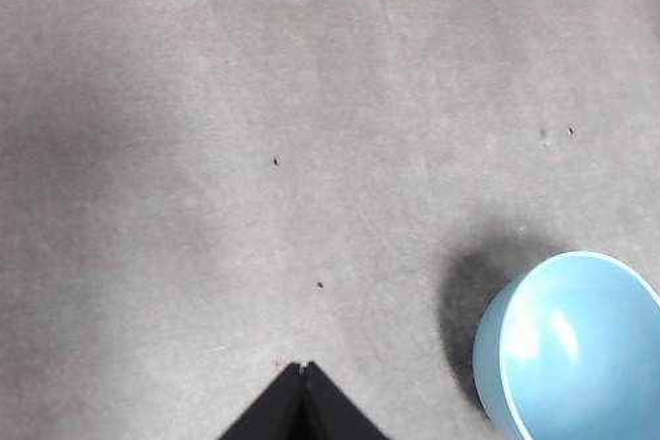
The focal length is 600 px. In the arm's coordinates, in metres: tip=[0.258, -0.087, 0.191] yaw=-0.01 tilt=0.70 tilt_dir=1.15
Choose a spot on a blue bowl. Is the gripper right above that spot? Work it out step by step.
Blue bowl: pixel (582, 370)
Where the gripper would land: (185, 419)
Gap right in the image ≈ 0.235 m
Gap up in the image ≈ 0.027 m
Image right, in the arm's axes = (cos(yaw), sin(yaw)) = (cos(-0.01), sin(-0.01)) = (1.000, -0.010)
Image up, in the arm's axes = (-sin(yaw), cos(yaw)) = (0.010, 1.000)
Move = gap right × image right + gap up × image up = 0.235 × (1.000, -0.010) + 0.027 × (0.010, 1.000) = (0.235, 0.025) m
New position = tip + move = (0.258, -0.087) + (0.235, 0.025) = (0.493, -0.062) m
Distance to move = √(0.235² + 0.025²) = 0.236 m
Lined up (within 0.02 m)? 0.236 ≥ 0.02, so no
